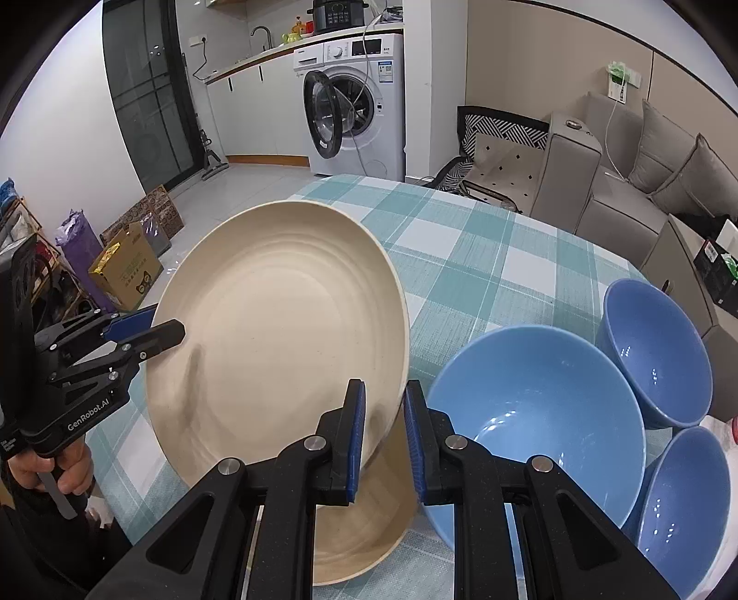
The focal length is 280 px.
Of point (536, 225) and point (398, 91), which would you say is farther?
point (398, 91)

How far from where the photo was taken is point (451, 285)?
329mm

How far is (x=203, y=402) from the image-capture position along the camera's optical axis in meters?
0.164

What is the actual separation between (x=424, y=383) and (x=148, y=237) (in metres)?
1.668

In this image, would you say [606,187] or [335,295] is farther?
[606,187]

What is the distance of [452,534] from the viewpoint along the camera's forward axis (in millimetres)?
113

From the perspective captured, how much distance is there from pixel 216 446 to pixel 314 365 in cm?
9.2

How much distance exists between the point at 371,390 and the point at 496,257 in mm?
299

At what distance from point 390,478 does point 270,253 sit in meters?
0.185

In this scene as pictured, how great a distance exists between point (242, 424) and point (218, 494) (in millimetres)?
114

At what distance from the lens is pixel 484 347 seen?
0.181 meters

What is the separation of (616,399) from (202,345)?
31.0 centimetres

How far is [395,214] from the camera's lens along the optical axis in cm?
43.1

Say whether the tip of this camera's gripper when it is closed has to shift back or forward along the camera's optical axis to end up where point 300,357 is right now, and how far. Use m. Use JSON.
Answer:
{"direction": "forward", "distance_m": 0.030}

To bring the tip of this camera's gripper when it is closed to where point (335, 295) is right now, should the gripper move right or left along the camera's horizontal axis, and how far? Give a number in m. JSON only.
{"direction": "left", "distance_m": 0.029}

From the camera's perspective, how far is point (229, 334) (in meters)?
0.176

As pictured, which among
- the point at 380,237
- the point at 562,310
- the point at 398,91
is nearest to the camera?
the point at 562,310

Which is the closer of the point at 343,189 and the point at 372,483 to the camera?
the point at 372,483

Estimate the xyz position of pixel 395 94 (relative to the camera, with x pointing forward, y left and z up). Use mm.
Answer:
(966, -60, 1001)

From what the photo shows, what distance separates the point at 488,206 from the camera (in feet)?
1.452

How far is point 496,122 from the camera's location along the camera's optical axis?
1.244 m

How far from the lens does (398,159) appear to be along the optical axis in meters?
1.251

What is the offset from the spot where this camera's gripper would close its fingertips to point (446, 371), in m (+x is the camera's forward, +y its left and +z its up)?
(0.036, -0.038, 0.005)

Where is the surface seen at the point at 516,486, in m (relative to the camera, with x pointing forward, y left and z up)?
(0.062, -0.037, -0.046)

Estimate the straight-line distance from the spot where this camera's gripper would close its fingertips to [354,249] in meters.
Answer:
0.083

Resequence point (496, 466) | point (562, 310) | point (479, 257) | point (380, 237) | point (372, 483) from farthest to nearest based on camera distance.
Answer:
point (380, 237) > point (479, 257) > point (562, 310) > point (372, 483) > point (496, 466)

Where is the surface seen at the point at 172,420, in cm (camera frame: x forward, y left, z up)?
(14.9, 14.7, -7.1)
